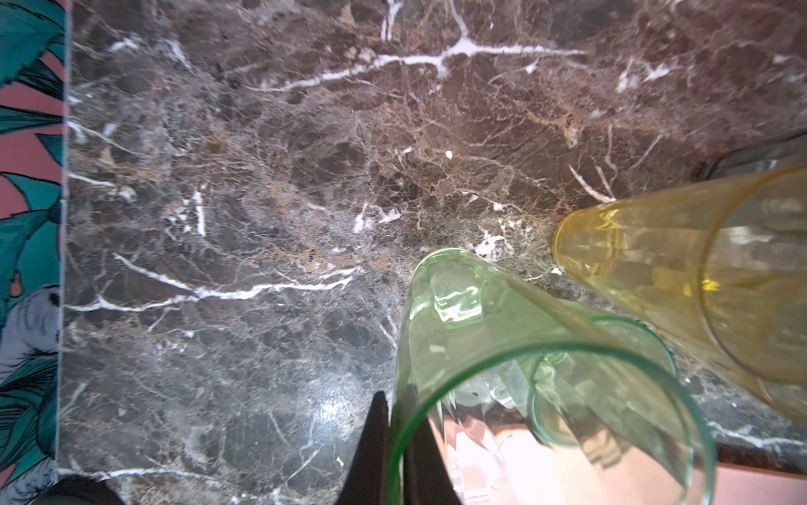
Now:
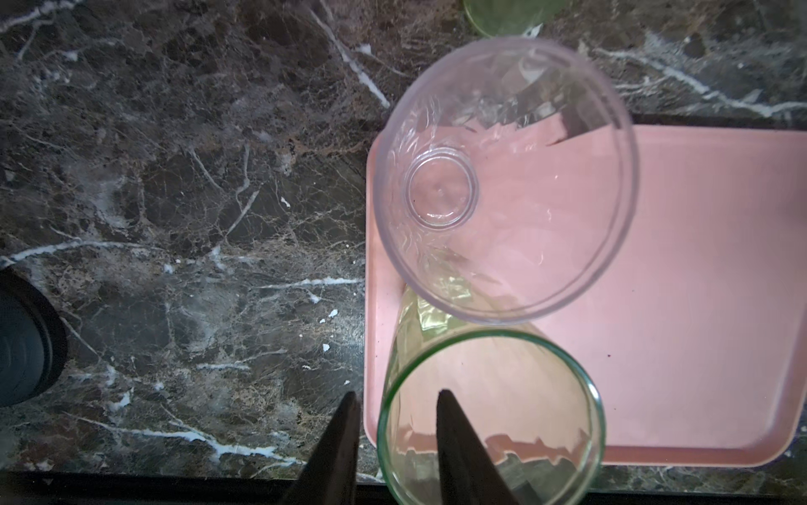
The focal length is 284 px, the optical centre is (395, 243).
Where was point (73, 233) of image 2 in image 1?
[161, 462]
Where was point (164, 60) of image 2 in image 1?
[260, 345]
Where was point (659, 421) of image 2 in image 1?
out of view
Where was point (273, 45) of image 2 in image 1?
[347, 345]
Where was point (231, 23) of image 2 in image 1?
[316, 326]
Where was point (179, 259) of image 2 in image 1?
[244, 494]
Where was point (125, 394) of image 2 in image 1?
out of view
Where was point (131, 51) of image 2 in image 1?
[235, 336]
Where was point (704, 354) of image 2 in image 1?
out of view
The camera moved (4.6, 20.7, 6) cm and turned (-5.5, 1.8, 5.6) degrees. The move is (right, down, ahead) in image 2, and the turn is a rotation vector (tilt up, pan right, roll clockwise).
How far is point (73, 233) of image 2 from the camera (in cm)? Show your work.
In image 1: (161, 462)
Lens distortion: small, but non-square pixels can throw off triangulation
Depth ≈ 23.6 cm
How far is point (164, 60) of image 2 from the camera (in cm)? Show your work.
In image 1: (260, 345)
Lens distortion: small, but non-square pixels can throw off triangulation
Depth ≈ 21.5 cm
